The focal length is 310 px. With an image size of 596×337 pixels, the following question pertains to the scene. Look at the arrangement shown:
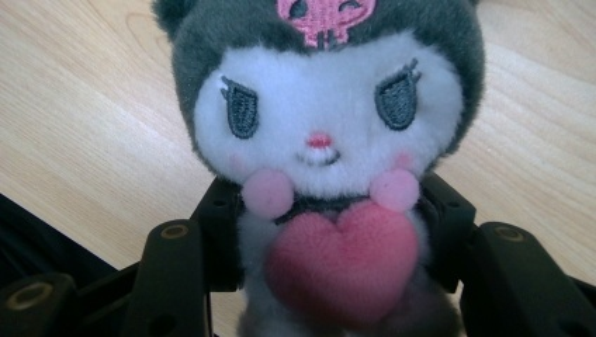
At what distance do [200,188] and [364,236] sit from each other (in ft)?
0.481

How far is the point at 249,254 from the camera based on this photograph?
7.3 cm

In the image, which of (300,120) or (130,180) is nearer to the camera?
(300,120)

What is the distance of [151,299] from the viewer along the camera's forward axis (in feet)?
0.163

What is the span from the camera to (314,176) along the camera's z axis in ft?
0.204

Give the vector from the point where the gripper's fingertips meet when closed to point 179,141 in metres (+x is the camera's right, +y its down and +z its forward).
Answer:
(-0.080, -0.023, 0.072)

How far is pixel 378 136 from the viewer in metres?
0.060

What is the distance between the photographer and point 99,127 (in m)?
0.185

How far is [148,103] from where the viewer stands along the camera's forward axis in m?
0.182

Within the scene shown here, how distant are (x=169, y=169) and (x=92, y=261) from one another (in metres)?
0.092

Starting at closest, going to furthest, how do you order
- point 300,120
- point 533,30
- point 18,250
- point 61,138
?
1. point 300,120
2. point 533,30
3. point 61,138
4. point 18,250

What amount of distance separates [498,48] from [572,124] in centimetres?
6.1

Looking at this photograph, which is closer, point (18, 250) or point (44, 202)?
point (44, 202)

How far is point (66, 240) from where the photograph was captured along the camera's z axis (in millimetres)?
213

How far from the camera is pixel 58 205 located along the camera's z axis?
0.194 m

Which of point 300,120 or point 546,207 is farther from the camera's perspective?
point 546,207

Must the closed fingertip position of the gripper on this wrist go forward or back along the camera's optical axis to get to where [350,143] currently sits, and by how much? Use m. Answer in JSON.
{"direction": "back", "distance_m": 0.053}

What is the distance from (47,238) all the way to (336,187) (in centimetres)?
24.3

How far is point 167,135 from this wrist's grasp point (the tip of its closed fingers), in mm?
116

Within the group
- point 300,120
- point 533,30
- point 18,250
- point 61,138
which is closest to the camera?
point 300,120

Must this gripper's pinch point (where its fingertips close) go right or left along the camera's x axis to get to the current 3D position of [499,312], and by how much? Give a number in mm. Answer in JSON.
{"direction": "right", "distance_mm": 26}

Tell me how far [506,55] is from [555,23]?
1.16 inches

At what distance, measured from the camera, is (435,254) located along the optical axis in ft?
0.240

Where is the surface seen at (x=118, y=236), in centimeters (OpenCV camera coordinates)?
(-11.4, 4.4, 19.4)

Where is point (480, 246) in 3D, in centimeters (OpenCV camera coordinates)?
(4.0, 1.7, 6.6)

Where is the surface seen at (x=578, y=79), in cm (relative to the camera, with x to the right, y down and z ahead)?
(15.6, -5.0, 16.9)
